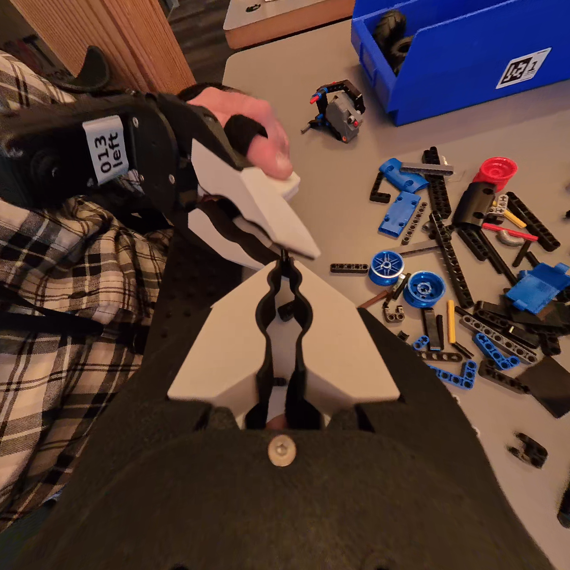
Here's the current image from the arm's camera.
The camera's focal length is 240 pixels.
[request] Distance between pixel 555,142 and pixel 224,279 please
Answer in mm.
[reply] 398 millimeters
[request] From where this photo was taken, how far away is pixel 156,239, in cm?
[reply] 44.2 centimeters
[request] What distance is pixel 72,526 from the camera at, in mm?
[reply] 43 millimeters
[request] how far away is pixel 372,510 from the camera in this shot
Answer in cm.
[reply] 4.2 centimeters
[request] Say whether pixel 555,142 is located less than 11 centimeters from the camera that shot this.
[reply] nope
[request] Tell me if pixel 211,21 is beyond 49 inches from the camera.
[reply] yep
